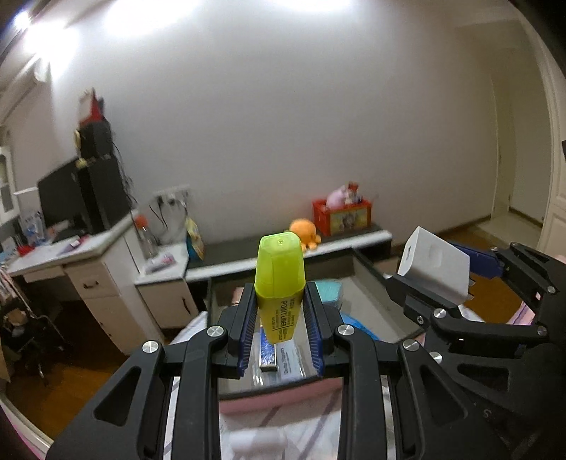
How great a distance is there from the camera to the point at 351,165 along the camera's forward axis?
1.350 meters

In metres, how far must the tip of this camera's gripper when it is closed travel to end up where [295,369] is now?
0.151

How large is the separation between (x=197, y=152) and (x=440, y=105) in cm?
201.7

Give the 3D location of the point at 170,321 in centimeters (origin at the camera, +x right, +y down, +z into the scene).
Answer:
(-62.1, 51.1, 108.1)

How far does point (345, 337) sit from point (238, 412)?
0.721 ft

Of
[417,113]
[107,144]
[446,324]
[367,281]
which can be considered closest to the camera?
[446,324]

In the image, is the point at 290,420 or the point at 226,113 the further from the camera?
the point at 226,113

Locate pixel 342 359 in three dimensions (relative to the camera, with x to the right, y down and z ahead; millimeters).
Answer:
(23, 45, 66)

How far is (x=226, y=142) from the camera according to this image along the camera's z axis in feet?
3.757

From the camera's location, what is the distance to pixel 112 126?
93.1cm

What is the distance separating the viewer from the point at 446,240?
1699 mm

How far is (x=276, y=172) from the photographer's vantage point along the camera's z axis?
4.181 feet

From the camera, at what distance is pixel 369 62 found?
107.5 cm

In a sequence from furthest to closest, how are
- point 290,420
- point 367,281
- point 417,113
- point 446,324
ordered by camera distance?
1. point 417,113
2. point 367,281
3. point 290,420
4. point 446,324

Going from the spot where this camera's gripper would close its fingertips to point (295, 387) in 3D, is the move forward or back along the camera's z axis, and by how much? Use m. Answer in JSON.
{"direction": "forward", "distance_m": 0.052}

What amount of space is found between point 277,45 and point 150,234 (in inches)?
54.89

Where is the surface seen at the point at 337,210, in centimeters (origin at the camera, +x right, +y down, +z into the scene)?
(33.8, -13.0, 120.3)

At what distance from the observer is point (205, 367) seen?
57 mm

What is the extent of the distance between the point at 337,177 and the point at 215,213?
2.673 feet

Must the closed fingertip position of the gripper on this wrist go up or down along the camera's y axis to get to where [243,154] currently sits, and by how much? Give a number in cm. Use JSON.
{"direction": "up", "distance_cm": 49.0}

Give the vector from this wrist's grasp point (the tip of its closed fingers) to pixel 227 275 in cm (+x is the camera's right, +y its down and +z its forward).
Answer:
(-9.0, 4.2, 24.6)

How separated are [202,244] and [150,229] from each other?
35.4 cm

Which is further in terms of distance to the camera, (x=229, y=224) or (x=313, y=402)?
(x=229, y=224)

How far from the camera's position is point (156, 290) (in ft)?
3.207

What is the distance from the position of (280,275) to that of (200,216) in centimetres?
127.3

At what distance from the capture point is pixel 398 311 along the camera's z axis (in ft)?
0.896

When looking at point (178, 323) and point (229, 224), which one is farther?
point (229, 224)
